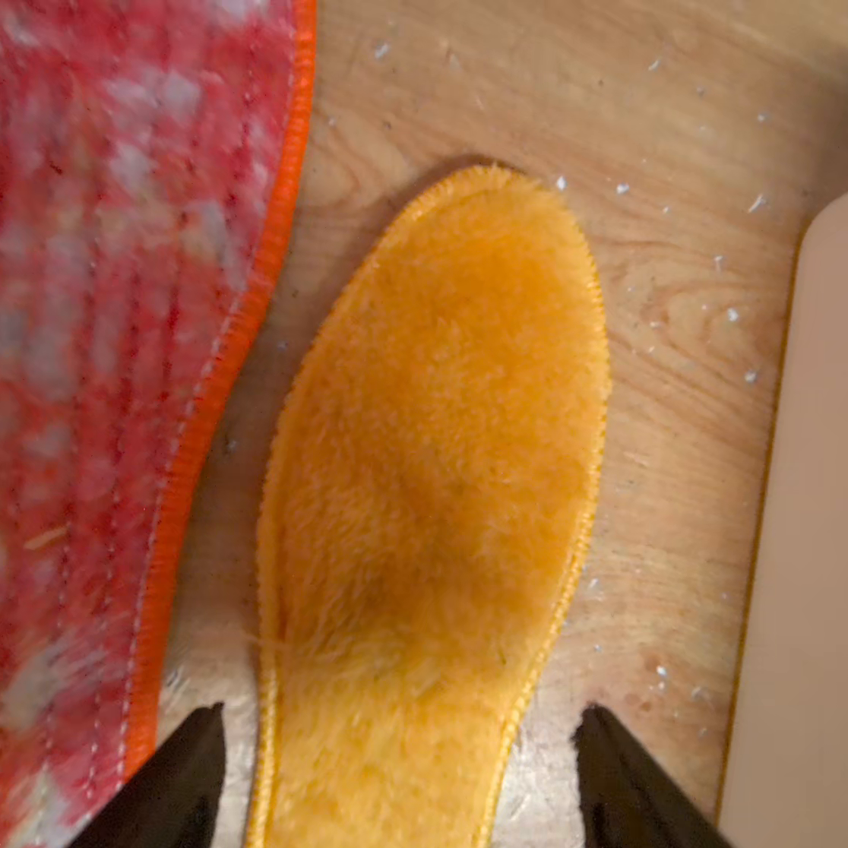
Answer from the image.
Shift the hand to face the red-and-white mottled insole located at (84, 140): how much over and up or down in inches? left by 2.4 inches / up by 3.6 inches
tool tip to the fuzzy amber-yellow foot-shaped insole located at (439, 438), distance please
In inches, please. 2.3 inches
if the hand moves 4.2 inches straight ahead, does it still fall short of the red-and-white mottled insole located at (84, 140) no
